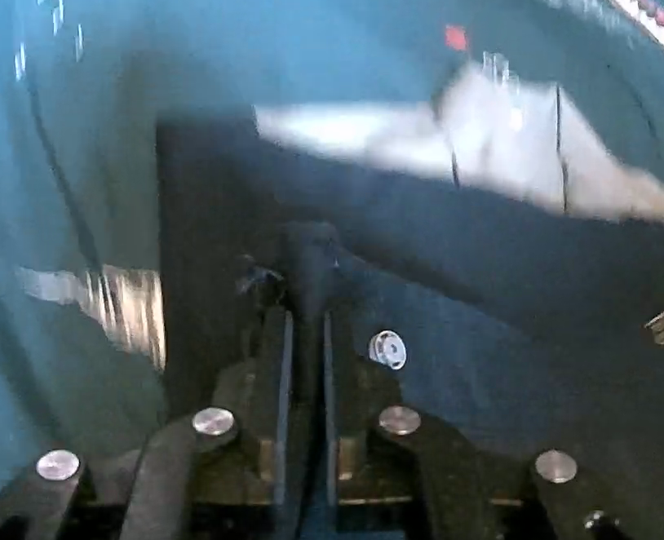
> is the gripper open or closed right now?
it's nearly closed, with just a narrow gap between the fingers.
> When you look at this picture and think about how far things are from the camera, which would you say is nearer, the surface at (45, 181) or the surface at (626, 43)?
the surface at (45, 181)
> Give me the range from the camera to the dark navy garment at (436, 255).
roughly 10 in
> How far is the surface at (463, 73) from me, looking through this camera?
roughly 15 in
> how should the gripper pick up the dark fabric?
pinch a fold gently and lift slowly
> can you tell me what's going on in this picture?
a black two-fingered gripper is over some dark fabric with a round metal fastener on it, on a blue-green surface with a blurry white shape behind.
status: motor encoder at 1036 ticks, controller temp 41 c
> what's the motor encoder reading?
1036 ticks
